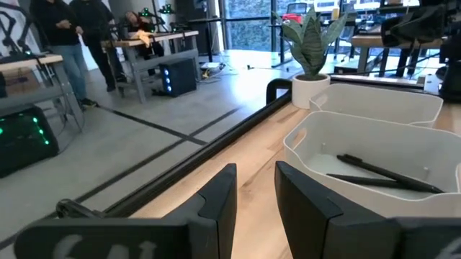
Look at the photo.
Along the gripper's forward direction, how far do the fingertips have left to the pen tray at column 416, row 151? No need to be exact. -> 20 cm
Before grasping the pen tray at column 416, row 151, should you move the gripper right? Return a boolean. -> true
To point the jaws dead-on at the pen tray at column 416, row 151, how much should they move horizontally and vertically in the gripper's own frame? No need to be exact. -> right 25 cm / down 8 cm
